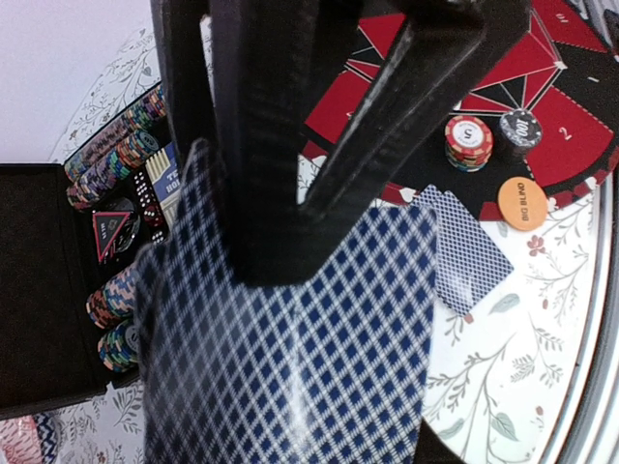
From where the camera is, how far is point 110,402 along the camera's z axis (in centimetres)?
26.7

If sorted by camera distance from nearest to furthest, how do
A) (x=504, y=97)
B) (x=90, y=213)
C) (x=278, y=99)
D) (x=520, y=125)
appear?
1. (x=278, y=99)
2. (x=520, y=125)
3. (x=504, y=97)
4. (x=90, y=213)

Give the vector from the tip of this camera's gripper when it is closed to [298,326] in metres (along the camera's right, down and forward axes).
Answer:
(-0.002, -0.035, -0.040)

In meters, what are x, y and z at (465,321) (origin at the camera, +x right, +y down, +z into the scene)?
(0.122, 0.072, 0.227)

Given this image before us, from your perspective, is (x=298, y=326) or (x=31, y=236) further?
(x=31, y=236)

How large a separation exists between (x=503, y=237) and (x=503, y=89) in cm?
16.0

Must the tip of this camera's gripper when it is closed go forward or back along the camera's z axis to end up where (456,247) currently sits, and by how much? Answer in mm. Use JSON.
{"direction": "forward", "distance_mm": 148}

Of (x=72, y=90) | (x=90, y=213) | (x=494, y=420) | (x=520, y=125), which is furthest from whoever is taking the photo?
(x=72, y=90)

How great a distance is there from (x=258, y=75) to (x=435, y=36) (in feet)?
0.129

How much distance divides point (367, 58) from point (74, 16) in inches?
17.99

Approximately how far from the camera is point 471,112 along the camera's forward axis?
0.908 feet

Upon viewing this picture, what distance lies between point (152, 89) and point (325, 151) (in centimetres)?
21.4

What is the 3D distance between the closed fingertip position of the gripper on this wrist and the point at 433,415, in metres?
0.175

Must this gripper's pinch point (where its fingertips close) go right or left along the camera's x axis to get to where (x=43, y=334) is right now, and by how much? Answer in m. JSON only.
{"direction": "left", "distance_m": 0.249}

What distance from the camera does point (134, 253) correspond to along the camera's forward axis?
0.995 feet

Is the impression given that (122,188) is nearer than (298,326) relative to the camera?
No

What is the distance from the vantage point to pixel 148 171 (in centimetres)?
30.4

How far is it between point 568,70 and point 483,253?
0.262 meters

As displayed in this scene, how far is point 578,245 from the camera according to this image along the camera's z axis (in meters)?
0.220

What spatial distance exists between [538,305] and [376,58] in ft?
0.950

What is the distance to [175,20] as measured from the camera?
66mm

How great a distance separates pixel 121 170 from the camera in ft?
1.015

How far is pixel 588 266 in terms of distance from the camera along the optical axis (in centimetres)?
21.2

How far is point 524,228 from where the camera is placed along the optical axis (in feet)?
0.762

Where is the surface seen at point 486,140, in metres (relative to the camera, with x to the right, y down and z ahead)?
(0.147, -0.072, 0.237)

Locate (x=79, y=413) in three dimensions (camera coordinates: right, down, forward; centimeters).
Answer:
(-25.7, 20.9, 27.0)

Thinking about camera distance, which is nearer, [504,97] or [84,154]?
[504,97]
